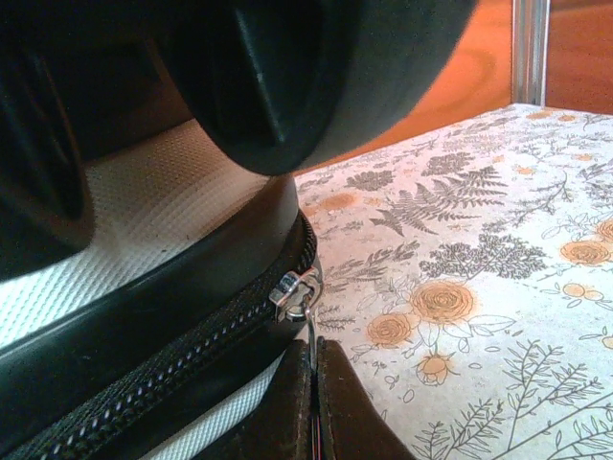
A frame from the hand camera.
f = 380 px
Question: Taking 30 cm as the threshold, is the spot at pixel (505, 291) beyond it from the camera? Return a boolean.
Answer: False

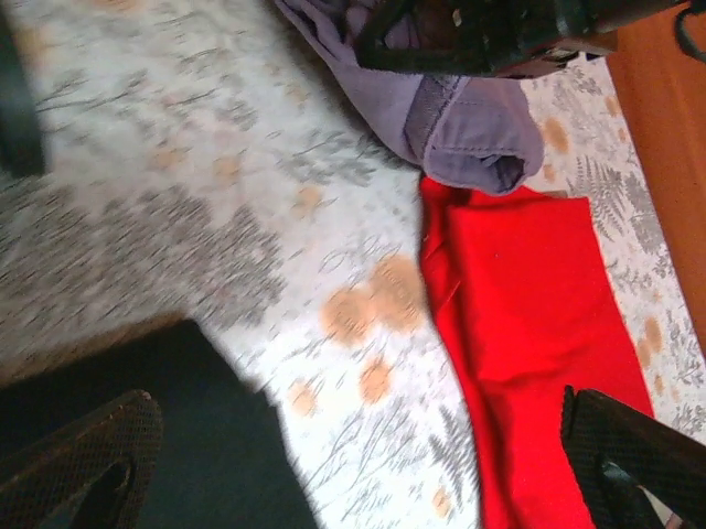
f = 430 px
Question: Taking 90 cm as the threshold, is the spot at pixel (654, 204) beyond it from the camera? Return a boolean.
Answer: False

